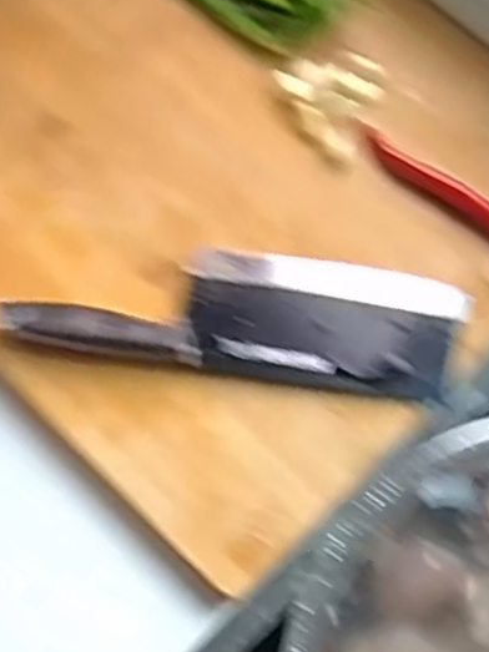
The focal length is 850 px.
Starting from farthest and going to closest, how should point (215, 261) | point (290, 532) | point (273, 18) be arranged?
point (273, 18), point (215, 261), point (290, 532)

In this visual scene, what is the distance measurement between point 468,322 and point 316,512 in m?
0.16

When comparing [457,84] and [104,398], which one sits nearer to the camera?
[104,398]

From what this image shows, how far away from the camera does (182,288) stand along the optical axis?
0.58m

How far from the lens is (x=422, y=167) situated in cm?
59.7

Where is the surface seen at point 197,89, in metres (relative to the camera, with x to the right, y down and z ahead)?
(-0.032, -0.165, 0.640)

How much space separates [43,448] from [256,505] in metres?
0.14

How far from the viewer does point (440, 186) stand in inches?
23.18

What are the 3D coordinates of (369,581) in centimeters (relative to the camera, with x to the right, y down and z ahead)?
(8.3, 16.8, 54.1)

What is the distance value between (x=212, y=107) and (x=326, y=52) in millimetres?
87

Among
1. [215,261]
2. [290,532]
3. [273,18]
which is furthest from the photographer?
[273,18]

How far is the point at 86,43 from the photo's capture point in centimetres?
65.7

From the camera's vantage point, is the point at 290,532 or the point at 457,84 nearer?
the point at 290,532

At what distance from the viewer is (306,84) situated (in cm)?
62.6

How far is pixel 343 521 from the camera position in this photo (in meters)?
0.53

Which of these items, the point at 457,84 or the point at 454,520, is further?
the point at 457,84

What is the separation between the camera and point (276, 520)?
51.8 cm

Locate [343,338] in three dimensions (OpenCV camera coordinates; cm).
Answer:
(6.5, 1.0, 56.2)

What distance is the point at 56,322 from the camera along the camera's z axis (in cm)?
56.1

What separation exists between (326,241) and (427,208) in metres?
0.07

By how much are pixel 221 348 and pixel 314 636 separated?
0.633 feet

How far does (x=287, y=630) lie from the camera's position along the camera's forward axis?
512 millimetres

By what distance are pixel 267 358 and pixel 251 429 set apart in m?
0.05
